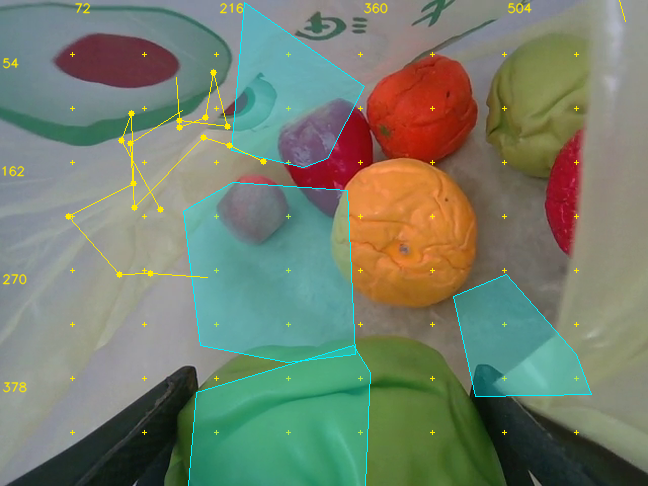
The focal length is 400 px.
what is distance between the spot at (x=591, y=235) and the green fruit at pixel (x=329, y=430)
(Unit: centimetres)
13 cm.
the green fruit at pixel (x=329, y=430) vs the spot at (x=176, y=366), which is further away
The spot at (x=176, y=366).
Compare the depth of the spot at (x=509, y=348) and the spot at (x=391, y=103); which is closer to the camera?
The spot at (x=509, y=348).
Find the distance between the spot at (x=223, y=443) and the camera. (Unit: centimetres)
7 cm.
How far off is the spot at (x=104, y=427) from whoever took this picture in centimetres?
7 cm.
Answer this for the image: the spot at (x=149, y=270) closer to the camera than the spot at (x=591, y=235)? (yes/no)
No.
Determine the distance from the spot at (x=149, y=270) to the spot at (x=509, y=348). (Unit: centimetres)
23 cm.
